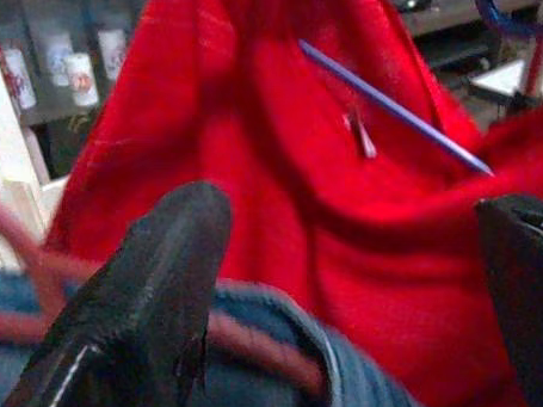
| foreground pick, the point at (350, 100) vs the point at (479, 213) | the point at (479, 213) |
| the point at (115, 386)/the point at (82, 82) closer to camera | the point at (115, 386) |
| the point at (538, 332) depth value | 3in |
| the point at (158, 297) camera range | 3in |
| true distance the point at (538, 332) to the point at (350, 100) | 8in |
